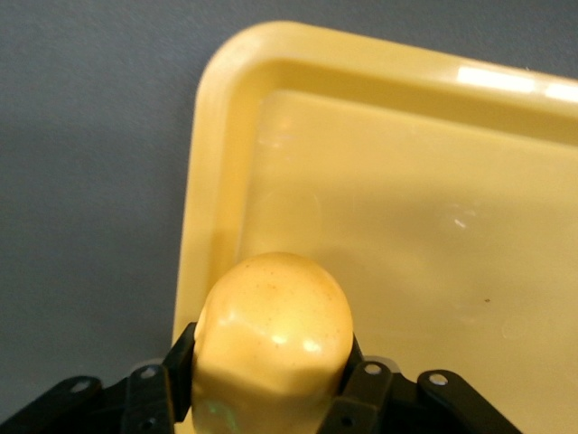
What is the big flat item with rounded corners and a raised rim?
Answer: It is a yellow tray.
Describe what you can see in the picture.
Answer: Two black gripper fingers are on either side of a shiny yellow rounded object with small dark specks, with part of a yellow tray behind it on a plain grey surface.
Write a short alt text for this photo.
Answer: A black gripper holds a smooth, rounded yellow object over a yellow tray on a grey surface.
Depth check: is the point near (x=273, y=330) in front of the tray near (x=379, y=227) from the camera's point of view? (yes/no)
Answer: Yes.
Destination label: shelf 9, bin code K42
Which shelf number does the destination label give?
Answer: The label gives shelf 9.
